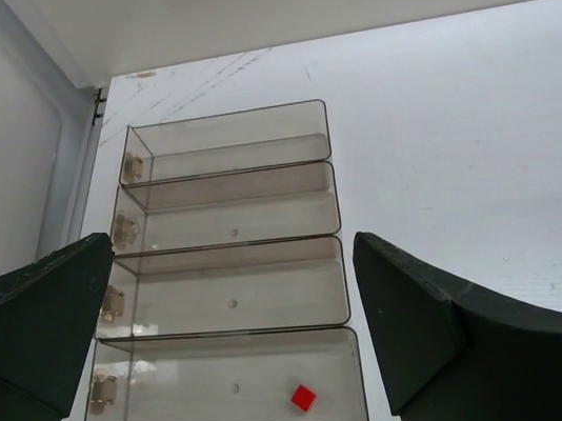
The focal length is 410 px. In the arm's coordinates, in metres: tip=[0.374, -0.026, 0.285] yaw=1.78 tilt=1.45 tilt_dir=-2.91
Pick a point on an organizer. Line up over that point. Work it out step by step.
Organizer: pixel (326, 164)
Where the gripper would land: (305, 367)
Error right in the image ≈ 0.042 m
Error up in the image ≈ 0.190 m
Image right, in the arm's axes = (cos(yaw), sin(yaw)) = (cos(1.78), sin(1.78)) = (-0.208, 0.978)
Image up, in the arm's axes = (-sin(yaw), cos(yaw)) = (-0.978, -0.208)
Move = error right × image right + error up × image up = 0.042 × (-0.208, 0.978) + 0.190 × (-0.978, -0.208) = (-0.195, 0.002) m
New position = tip + move = (0.374, -0.026) + (-0.195, 0.002) = (0.179, -0.024) m
Distance to move = √((-0.195)² + 0.002²) = 0.195 m
Already lined up (within 0.02 m)? 0.195 ≥ 0.02, so no
